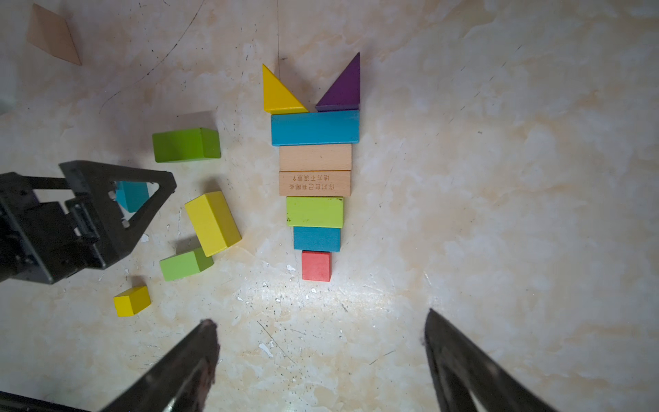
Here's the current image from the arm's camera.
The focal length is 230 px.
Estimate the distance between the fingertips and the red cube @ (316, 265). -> Something like 15.0 cm.
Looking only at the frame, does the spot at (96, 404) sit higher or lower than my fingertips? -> The spot at (96, 404) is lower in the frame.
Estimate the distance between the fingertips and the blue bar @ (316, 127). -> Something like 17.8 cm.
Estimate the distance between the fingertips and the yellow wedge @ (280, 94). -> Something like 19.3 cm.
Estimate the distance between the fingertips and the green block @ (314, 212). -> Something like 14.9 cm.
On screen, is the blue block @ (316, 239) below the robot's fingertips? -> No.
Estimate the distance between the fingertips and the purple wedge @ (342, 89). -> Something like 18.3 cm.
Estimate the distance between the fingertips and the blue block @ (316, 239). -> Something like 14.8 cm.
